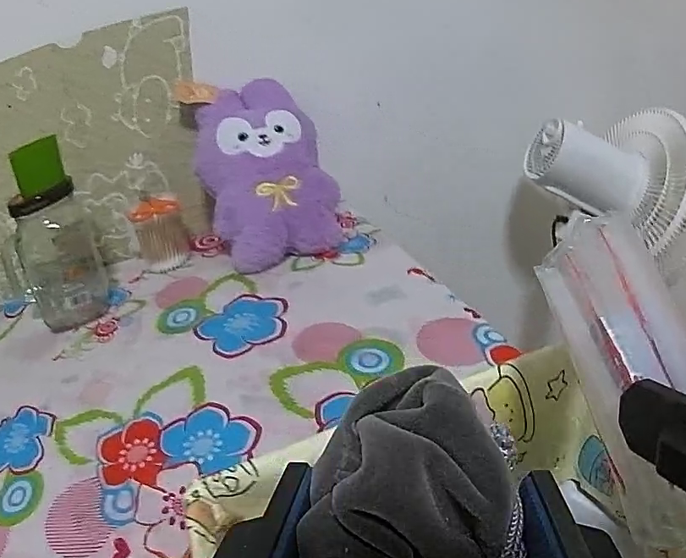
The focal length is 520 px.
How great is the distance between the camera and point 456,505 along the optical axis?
8.8 centimetres

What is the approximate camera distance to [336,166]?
2.218 feet

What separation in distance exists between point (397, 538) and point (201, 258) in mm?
522

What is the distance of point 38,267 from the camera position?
17.41 inches

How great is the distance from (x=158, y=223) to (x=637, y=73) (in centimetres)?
81.5

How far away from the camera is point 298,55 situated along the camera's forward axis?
1.956 feet

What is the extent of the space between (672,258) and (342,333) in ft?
1.44

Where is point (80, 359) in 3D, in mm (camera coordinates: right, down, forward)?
(-242, 66, 431)

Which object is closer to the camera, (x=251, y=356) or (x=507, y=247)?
(x=251, y=356)

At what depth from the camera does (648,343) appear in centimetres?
11.9

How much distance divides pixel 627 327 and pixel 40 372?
0.47 metres

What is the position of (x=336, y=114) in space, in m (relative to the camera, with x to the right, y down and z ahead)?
(-0.013, -0.210, 0.646)

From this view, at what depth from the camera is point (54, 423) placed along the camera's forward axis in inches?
14.01

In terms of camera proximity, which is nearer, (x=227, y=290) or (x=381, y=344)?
(x=381, y=344)

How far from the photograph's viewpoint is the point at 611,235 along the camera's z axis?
142 mm

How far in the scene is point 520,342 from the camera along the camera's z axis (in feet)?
3.12

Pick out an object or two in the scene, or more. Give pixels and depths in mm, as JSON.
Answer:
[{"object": "bag", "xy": [621, 328], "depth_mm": 128}, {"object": "grey velvet drawstring pouch", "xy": [409, 498], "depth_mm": 85}, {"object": "green lid", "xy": [37, 168], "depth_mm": 420}, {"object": "yellow cartoon-print box", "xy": [544, 396], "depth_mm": 211}, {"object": "flowered cloth", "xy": [89, 429], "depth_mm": 347}, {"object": "small toothpick jar", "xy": [160, 234], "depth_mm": 541}]

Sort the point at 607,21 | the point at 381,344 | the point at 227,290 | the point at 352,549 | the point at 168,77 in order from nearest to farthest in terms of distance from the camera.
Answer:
the point at 352,549 → the point at 381,344 → the point at 227,290 → the point at 168,77 → the point at 607,21
